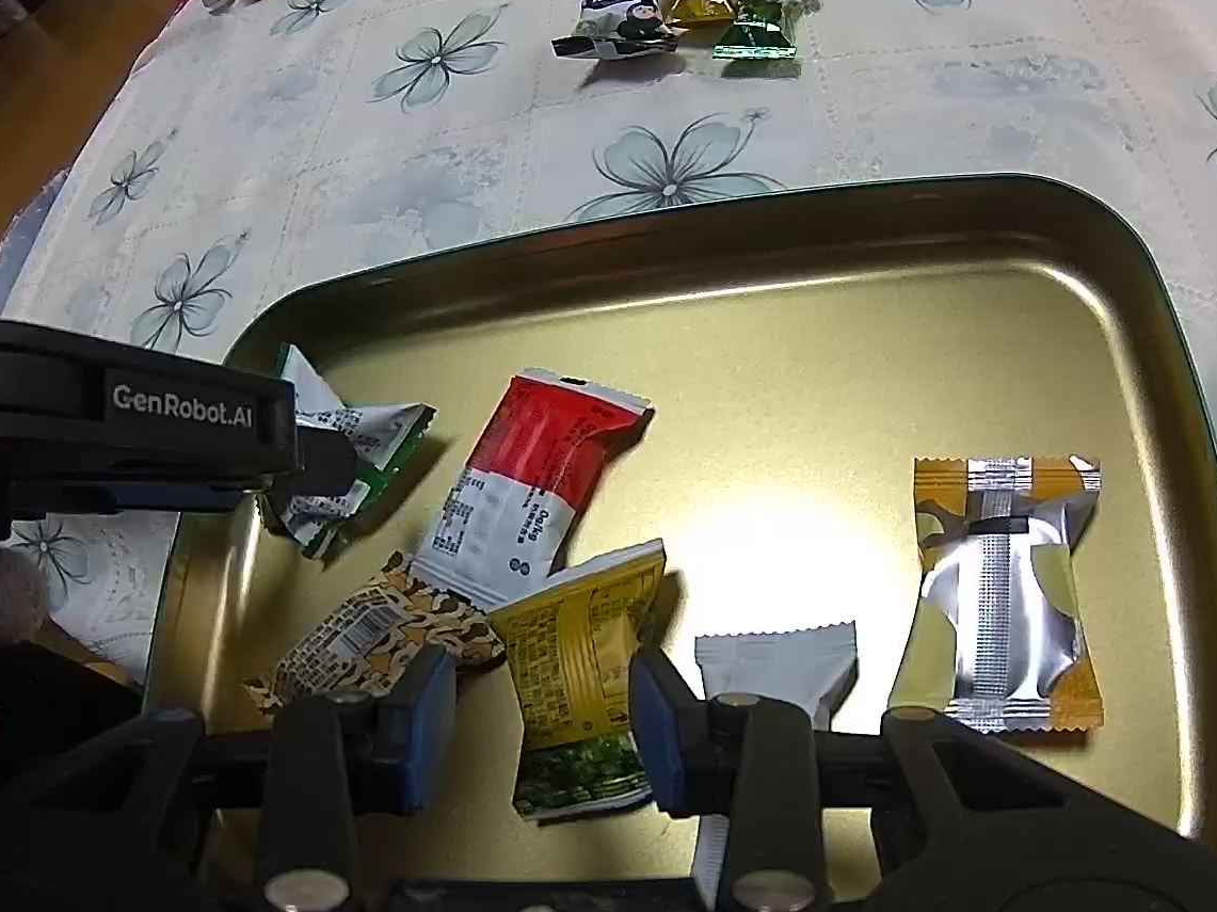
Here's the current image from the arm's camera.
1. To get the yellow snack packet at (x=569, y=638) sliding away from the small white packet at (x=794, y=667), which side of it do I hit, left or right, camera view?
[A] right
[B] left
A
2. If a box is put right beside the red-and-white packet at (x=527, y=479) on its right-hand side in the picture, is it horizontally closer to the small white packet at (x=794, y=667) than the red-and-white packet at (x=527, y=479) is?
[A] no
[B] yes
B
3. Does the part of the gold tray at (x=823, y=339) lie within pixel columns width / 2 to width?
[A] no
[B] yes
B
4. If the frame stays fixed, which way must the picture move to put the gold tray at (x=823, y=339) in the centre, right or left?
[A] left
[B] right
A
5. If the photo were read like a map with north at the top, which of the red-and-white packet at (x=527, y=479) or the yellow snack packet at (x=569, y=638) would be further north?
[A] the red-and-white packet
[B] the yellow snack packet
A
